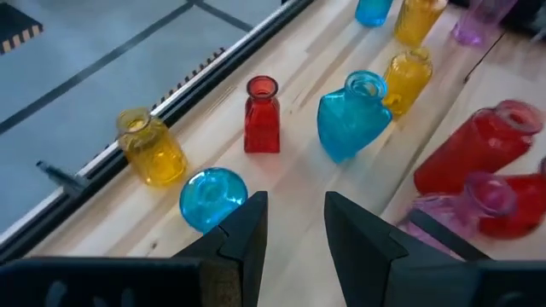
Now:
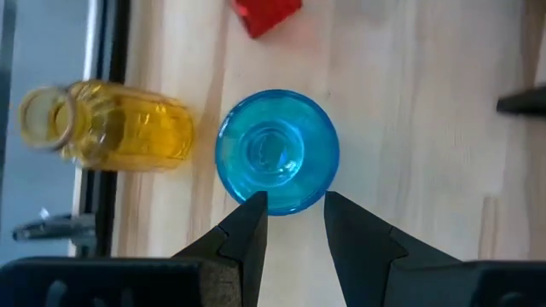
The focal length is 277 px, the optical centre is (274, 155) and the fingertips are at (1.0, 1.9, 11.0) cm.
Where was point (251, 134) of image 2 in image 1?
[208, 184]
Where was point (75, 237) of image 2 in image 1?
[68, 184]
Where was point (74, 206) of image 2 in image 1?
[82, 170]
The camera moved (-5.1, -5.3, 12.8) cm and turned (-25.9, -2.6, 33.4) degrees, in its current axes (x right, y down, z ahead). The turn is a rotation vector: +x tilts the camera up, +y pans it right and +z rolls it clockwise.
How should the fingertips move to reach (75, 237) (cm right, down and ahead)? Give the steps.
Same point in image 1: (68, 184)
Lens distortion: small
Without the rotation = (68, 184) rotated by (25.9, 2.6, -33.4) degrees = (105, 166)
Shift in y = 166 - 237 = -71 px
Pixels from centre = 166 - 155 = 11 px
Depth = (focal length * move down - pixels from centre * move ahead) / shift = (277 * (-5.3) - 11 * 12.8) / (-71) = (-1468.1 - 140.8) / (-71) = -1608.9 / (-71) = 22.7 cm
Right of the camera: about -16.6 cm
Down from the camera: about 6.8 cm
From the fingertips = (right, down, depth) - fingertips = (-16.6, 6.8, 22.7) - (1.0, 1.9, 11.0) = (-17.6, 4.9, 11.7) cm
Between the fingers? no
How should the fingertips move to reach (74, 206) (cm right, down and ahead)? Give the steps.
Same point in image 1: (82, 170)
Lens distortion: small
Without the rotation = (82, 170) rotated by (25.9, 2.6, -33.4) degrees = (105, 149)
Shift in y = 149 - 206 = -57 px
Pixels from centre = 149 - 155 = -6 px
Depth = (focal length * move down - pixels from centre * move ahead) / shift = (277 * (-5.3) - (-6) * 12.8) / (-57) = (-1468.1 - (-76.8)) / (-57) = -1391.3 / (-57) = 24.4 cm
Right of the camera: about -17.9 cm
Down from the camera: about 4.6 cm
From the fingertips = (right, down, depth) - fingertips = (-17.9, 4.6, 24.4) - (1.0, 1.9, 11.0) = (-18.9, 2.7, 13.4) cm
Between the fingers? no
